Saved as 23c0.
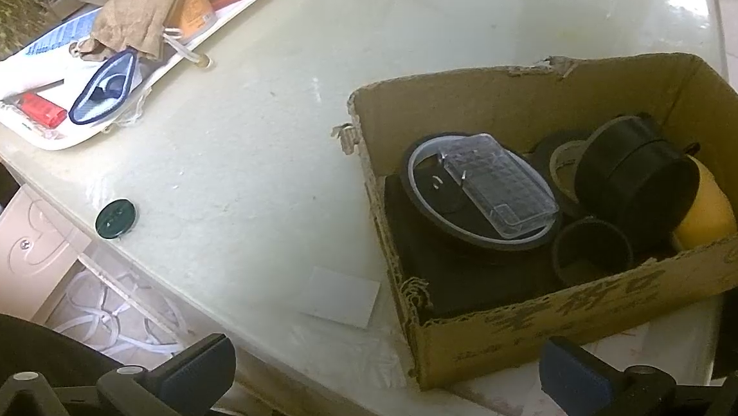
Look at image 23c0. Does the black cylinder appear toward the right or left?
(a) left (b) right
b

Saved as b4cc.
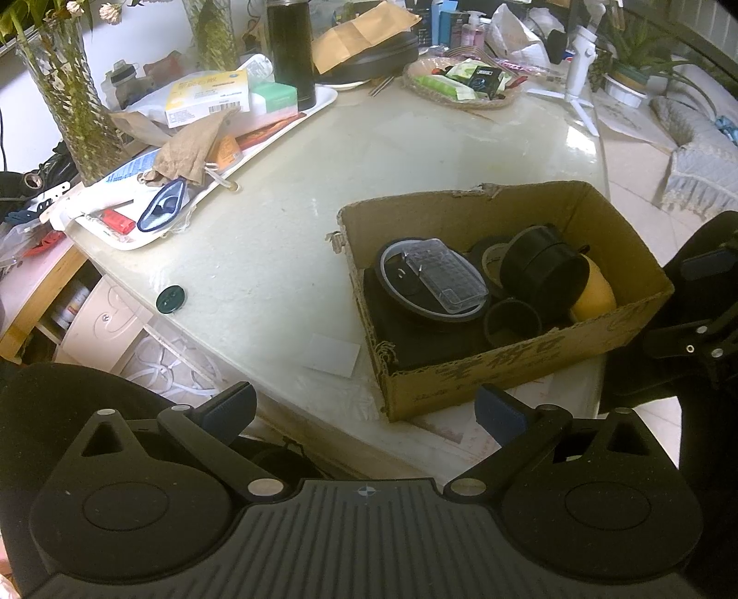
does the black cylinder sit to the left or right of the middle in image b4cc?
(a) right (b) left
a

